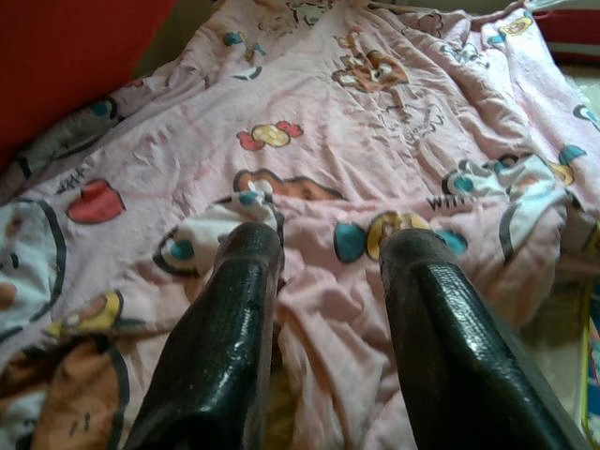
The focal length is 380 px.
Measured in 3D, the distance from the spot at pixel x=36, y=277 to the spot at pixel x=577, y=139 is 875 millimeters.
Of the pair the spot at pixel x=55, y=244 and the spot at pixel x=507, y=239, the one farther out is the spot at pixel x=55, y=244.
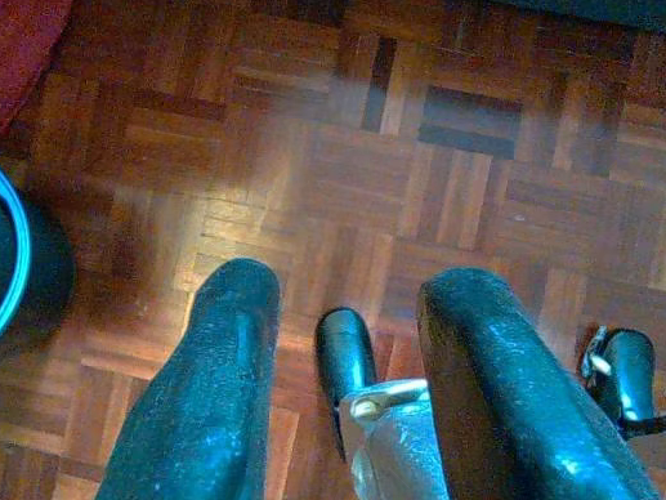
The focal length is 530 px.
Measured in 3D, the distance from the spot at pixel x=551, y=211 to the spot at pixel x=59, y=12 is 673 millimeters.
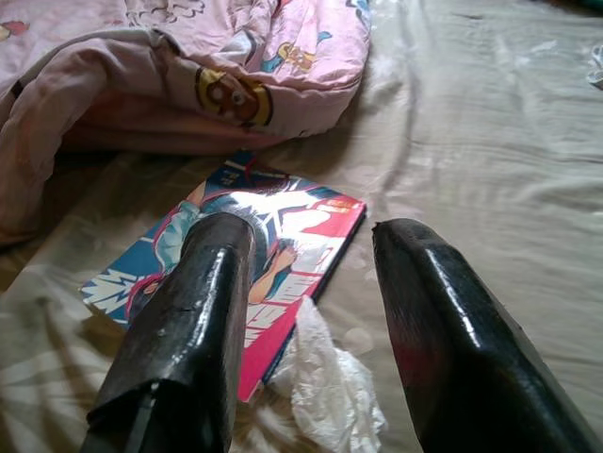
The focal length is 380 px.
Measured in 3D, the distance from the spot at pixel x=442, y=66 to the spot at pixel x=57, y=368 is 643 millimeters.
